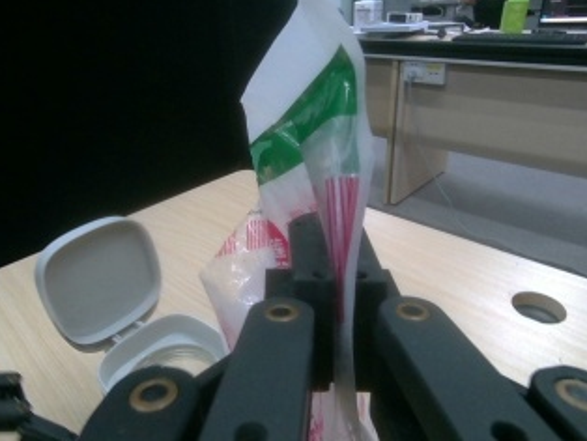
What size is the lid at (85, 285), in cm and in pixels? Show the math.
Real size ≈ 7.4 cm
Edges: (46, 306), (155, 251)
Size in pixels = sqrt((155 - 46)^2 + (306 - 251)^2) = 122 px
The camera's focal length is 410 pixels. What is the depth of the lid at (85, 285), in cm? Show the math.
Depth = focal length * real size / size in pixels = 410 * 7.4 / 122 = 24.9 cm
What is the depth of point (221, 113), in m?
1.105
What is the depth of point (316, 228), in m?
0.109
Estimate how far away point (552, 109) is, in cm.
136.0
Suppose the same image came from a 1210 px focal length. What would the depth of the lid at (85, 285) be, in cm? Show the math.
Depth = focal length * real size / size in pixels = 1210 * 7.4 / 122 = 73.4 cm
